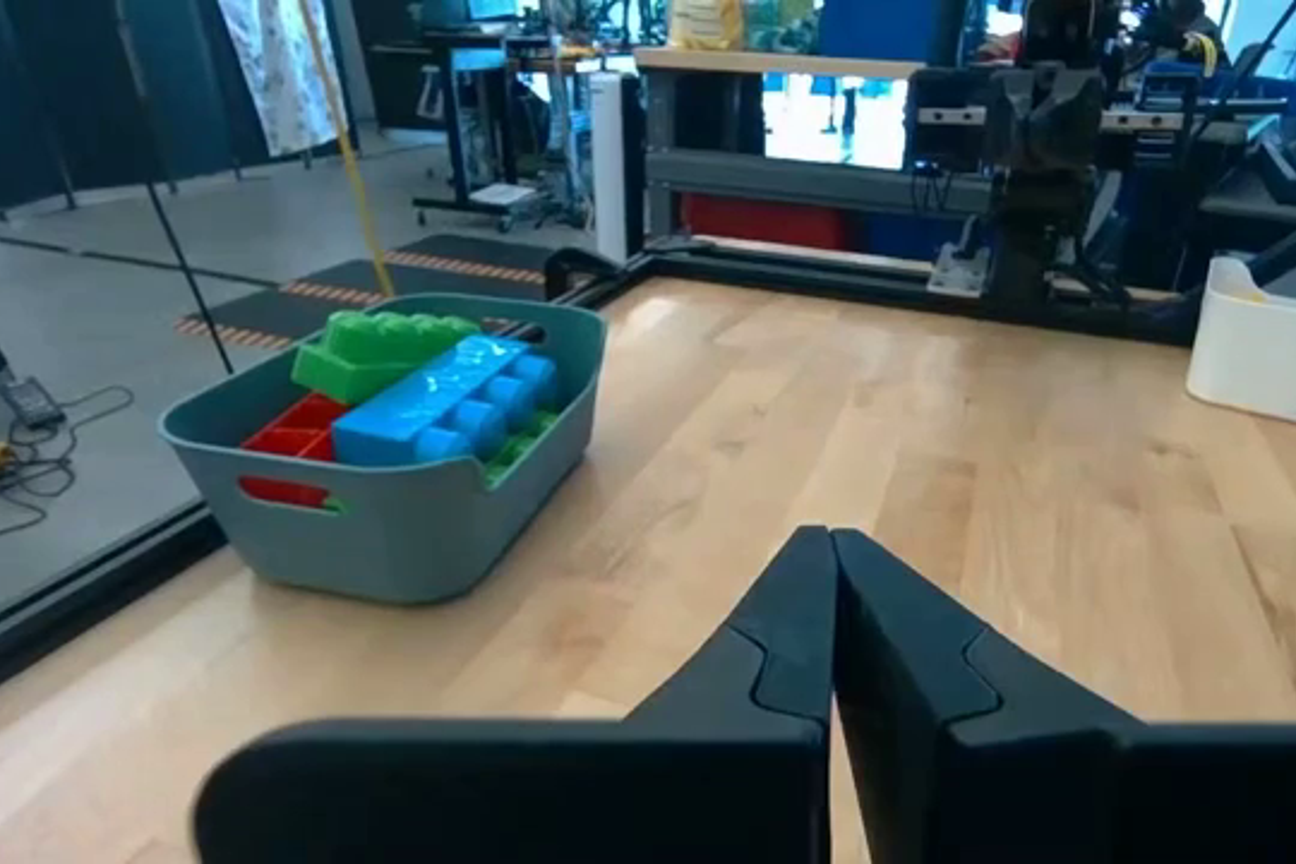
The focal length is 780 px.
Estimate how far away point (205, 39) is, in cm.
472.1
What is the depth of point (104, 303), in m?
3.23
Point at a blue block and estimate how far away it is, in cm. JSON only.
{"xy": [438, 418], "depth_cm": 37.1}
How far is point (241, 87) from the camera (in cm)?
497.6
